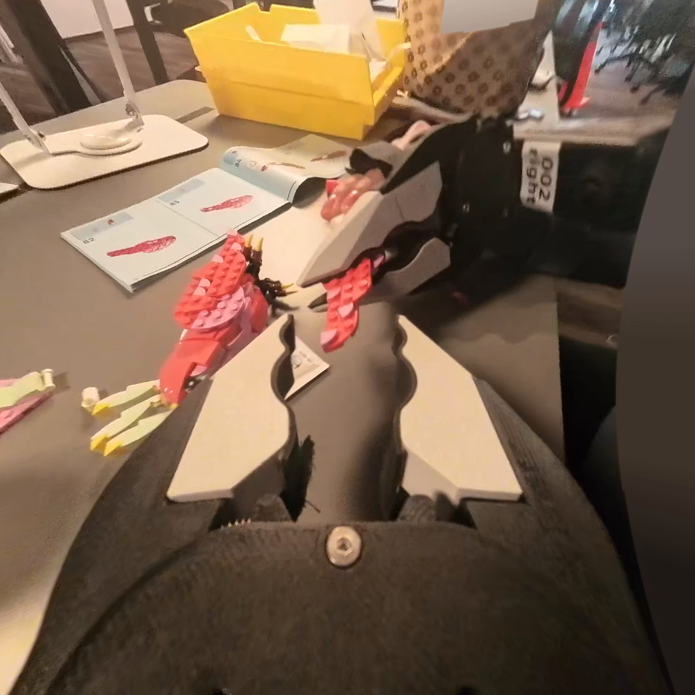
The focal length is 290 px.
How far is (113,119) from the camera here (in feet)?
1.55

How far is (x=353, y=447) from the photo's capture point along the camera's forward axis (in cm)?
18.3

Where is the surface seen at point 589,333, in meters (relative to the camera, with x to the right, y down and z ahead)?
(0.960, -0.054, 1.156)

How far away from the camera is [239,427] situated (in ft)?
0.25

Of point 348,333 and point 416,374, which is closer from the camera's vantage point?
point 416,374

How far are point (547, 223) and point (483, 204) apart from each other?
0.12 meters

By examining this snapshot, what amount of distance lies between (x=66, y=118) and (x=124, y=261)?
0.42 metres

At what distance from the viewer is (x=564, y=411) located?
1.047 feet

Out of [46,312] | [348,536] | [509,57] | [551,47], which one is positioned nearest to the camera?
[348,536]

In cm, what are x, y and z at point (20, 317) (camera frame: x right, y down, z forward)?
(-25.5, -2.3, 22.8)

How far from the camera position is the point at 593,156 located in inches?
5.56

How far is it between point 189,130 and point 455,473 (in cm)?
59.4

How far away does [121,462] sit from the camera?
17.1cm

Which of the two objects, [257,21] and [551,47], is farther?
[551,47]

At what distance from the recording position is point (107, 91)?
2374 millimetres

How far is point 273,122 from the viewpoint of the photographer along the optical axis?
490 millimetres

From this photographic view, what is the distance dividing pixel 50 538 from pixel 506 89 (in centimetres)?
78.0

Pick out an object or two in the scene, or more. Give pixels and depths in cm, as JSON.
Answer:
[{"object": "red brick model", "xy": [214, 312], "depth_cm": 18.6}, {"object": "yellow bin", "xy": [293, 71], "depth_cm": 41.8}, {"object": "grey table", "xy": [56, 300], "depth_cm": 24.0}, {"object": "open instruction booklet", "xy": [169, 222], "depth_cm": 31.1}]
